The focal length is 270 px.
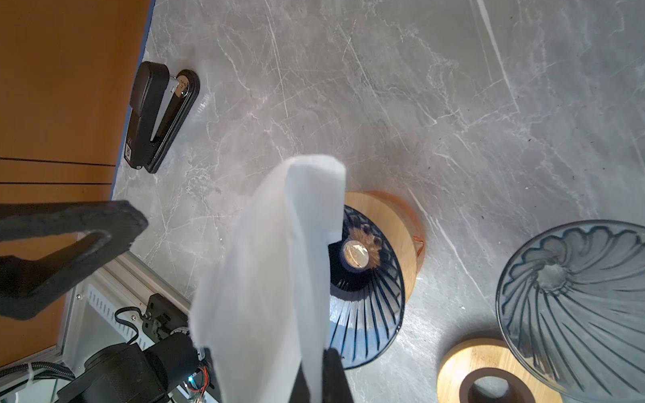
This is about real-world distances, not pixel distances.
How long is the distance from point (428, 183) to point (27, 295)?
0.29 meters

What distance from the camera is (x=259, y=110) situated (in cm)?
34.8

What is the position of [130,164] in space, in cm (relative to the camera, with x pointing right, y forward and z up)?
(-27.7, 39.5, 5.0)

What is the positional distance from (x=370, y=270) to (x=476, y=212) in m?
0.13

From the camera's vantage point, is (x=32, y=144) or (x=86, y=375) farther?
(x=32, y=144)

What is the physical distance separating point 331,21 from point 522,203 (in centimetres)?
26.5

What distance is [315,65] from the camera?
1.038ft

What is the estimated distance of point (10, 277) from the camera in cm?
11.1

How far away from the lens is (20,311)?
113mm

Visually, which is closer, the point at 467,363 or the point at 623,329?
the point at 623,329

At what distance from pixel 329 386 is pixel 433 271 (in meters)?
0.23

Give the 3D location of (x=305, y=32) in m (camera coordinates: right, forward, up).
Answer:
(-0.019, 0.320, 0.184)

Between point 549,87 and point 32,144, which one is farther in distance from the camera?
point 32,144

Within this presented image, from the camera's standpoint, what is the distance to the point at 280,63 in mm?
334

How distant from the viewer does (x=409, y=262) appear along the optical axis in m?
0.19

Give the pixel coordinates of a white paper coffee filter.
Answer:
(267, 275)

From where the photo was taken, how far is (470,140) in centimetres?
26.0

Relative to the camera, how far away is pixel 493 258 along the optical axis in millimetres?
256
